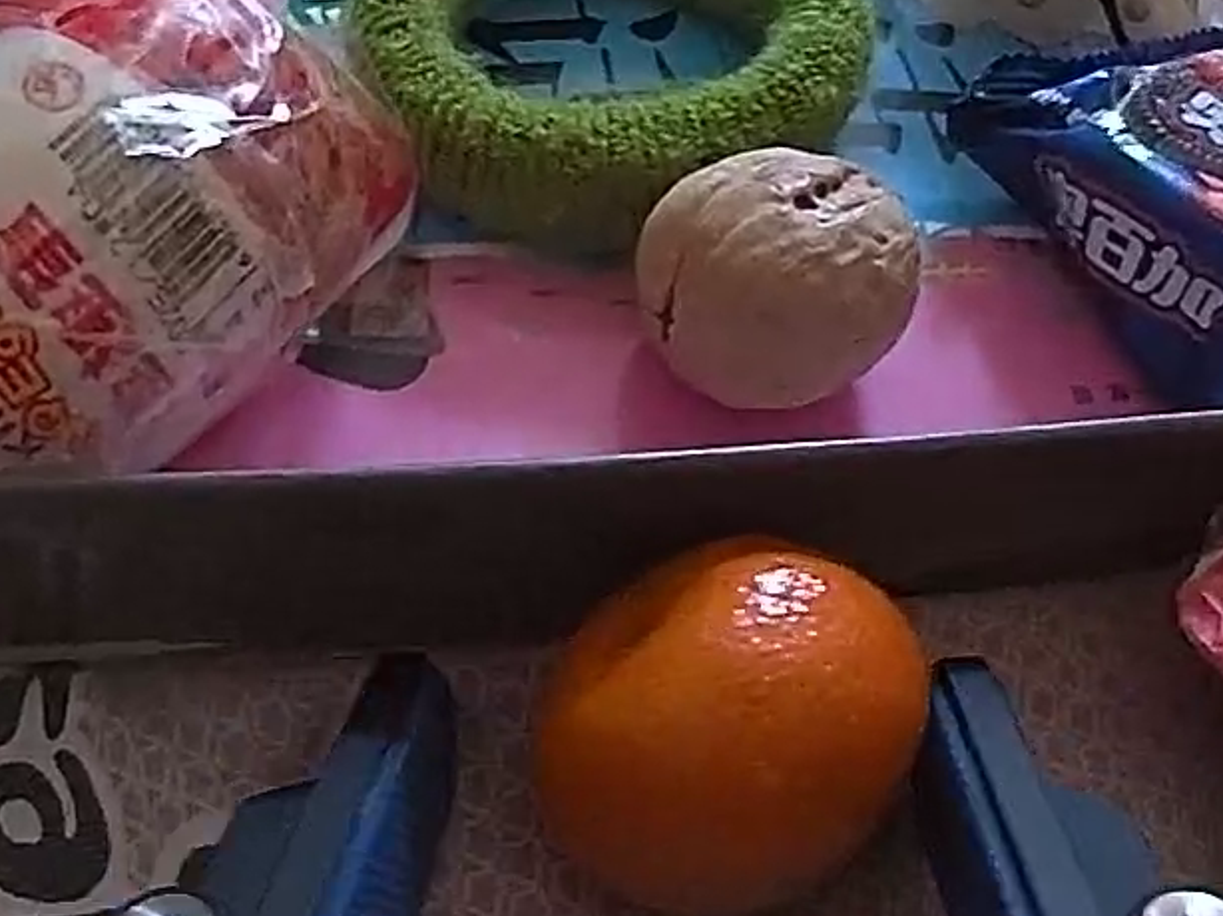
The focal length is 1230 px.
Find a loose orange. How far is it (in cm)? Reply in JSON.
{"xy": [724, 725], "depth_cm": 10.1}
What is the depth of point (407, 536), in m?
0.112
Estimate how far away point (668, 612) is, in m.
0.108
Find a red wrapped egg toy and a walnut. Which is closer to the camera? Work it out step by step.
Red wrapped egg toy: at (98, 239), depth ≈ 10.1 cm
Walnut: at (771, 277), depth ≈ 13.4 cm
Comparison: 10.1 < 13.4
Closer to the camera: red wrapped egg toy
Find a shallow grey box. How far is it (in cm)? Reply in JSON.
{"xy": [357, 536], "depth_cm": 11.1}
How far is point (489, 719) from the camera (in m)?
0.125
